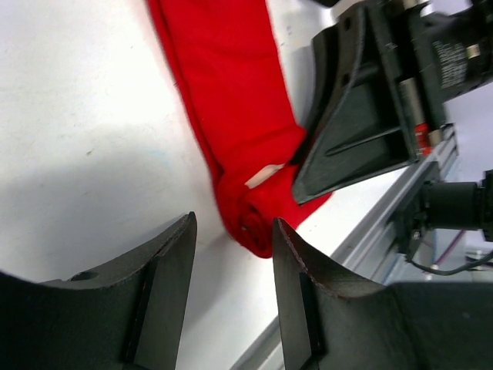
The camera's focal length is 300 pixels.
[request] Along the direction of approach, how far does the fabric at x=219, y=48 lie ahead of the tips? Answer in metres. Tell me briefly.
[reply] Estimated 0.081 metres.
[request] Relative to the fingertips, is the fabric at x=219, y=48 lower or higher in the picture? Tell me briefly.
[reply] The fabric at x=219, y=48 is higher in the picture.
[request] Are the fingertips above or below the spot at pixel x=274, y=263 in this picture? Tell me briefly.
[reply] In the picture, the fingertips are above the spot at pixel x=274, y=263.
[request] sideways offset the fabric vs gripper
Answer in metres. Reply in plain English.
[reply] 0.009 metres to the left to line up with the fabric.
